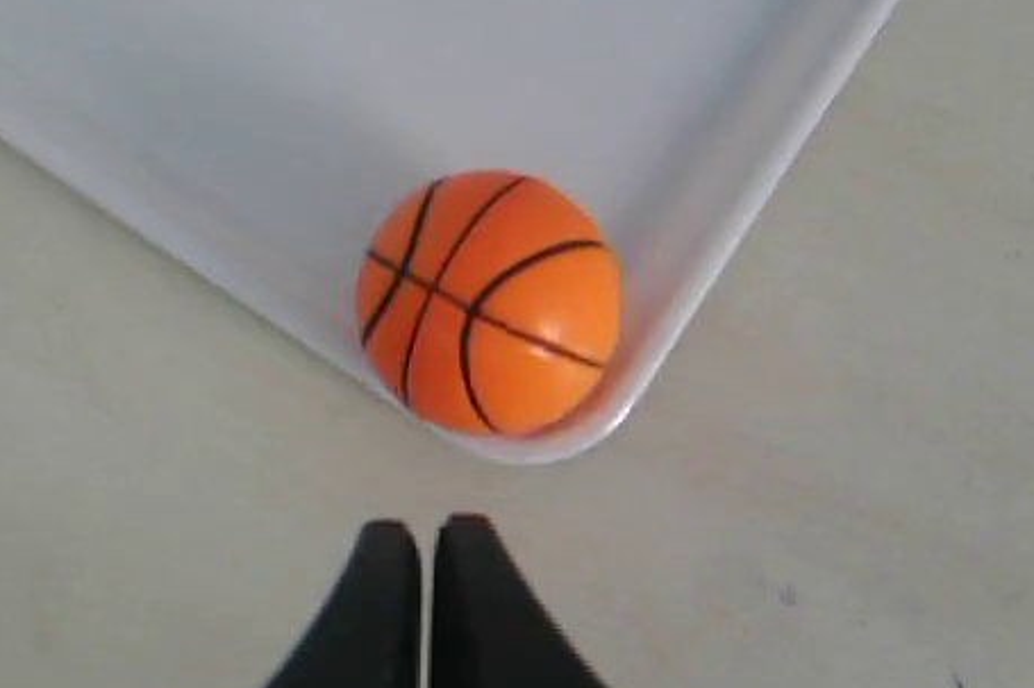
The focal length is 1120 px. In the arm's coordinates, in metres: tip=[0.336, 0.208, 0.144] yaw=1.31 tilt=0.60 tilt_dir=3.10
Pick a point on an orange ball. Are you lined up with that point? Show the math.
Orange ball: pixel (492, 303)
Spot straight below the gripper: (507, 582)
Error right in the picture ≈ 0.000 m
Error up in the picture ≈ 0.054 m
Picture right, in the arm's axes = (cos(yaw), sin(yaw)) = (cos(1.31), sin(1.31)) = (0.258, 0.966)
Picture up, in the arm's axes = (-sin(yaw), cos(yaw)) = (-0.966, 0.258)
Move = error right · picture right + error up · picture up = 0.000 · (0.258, 0.966) + 0.054 · (-0.966, 0.258) = (-0.052, 0.014) m
Goal = tip + move = (0.336, 0.208) + (-0.052, 0.014) = (0.284, 0.222) m
Distance to move = √((-0.052)² + 0.014²) = 0.054 m
Lined up (within 0.02 m)? 0.054 ≥ 0.02, so no
